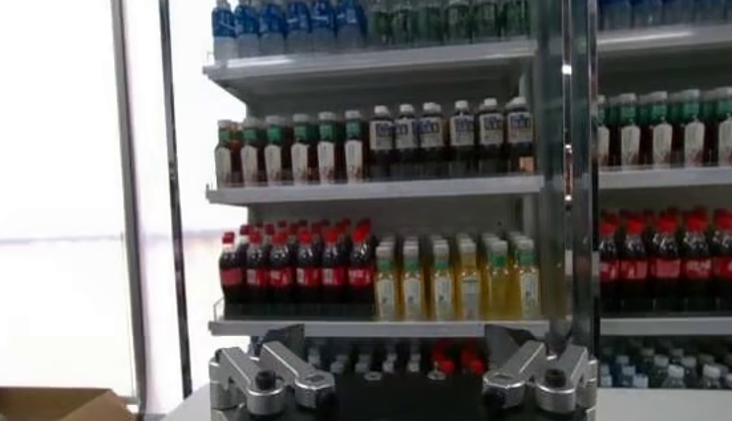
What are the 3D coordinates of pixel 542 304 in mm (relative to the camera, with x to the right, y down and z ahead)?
(449, 239, 1097)

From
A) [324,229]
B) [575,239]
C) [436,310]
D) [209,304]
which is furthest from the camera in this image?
[209,304]

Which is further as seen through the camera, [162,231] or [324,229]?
[162,231]

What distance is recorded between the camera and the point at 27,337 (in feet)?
6.900

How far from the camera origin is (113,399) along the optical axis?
6.261ft

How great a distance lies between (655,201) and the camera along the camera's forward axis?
1368 millimetres

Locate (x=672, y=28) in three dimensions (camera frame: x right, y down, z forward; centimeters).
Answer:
(75.0, -44.3, 107.1)

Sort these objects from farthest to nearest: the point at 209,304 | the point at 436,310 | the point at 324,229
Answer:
the point at 209,304 → the point at 324,229 → the point at 436,310

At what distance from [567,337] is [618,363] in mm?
308

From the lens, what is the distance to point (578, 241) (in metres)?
0.967

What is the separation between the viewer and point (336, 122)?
1200mm

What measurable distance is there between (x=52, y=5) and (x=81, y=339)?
1.526 meters

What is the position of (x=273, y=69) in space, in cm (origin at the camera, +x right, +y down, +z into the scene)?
(-25.9, -39.1, 123.6)

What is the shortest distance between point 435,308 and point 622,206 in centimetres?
72.8

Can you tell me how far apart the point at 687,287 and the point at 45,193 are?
2.508 meters

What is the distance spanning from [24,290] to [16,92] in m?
0.929

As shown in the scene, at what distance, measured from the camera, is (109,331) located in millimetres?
2042

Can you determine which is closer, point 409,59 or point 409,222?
point 409,59

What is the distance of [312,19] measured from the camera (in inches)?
47.76

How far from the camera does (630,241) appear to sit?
3.539 ft

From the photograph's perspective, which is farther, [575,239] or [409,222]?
[409,222]

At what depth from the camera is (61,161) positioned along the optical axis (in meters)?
2.028

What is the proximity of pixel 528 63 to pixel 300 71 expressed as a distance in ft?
2.043
